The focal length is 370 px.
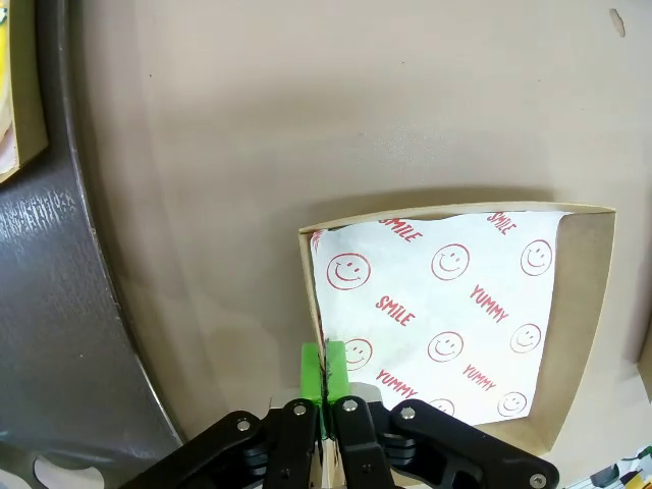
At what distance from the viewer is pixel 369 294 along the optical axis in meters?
0.153

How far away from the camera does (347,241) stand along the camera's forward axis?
0.147 m

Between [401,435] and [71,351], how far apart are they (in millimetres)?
178

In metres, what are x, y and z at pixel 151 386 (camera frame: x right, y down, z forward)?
(-0.092, 0.073, 0.171)

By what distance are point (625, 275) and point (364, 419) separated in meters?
0.178

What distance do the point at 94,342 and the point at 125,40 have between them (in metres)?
0.148

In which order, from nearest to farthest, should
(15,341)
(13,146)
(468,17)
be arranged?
(13,146)
(468,17)
(15,341)

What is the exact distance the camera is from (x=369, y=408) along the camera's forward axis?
101mm

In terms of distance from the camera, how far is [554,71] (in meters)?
0.130

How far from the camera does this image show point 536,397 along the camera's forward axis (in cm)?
17.2

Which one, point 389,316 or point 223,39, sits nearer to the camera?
point 223,39

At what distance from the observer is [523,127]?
13.8 cm

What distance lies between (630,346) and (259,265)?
0.239m

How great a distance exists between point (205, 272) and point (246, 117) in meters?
0.068

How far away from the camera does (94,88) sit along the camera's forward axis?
129mm

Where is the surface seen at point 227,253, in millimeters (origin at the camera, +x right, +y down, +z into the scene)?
(-42, 2, 154)

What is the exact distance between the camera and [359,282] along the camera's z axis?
15.1cm

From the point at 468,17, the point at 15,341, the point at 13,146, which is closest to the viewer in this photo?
the point at 13,146

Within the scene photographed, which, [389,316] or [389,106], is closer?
[389,106]

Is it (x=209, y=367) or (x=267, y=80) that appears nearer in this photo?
(x=267, y=80)

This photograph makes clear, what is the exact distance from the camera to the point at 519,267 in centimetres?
15.2

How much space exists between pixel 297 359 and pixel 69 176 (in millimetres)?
138

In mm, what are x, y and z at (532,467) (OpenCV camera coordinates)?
(49, 51, 66)
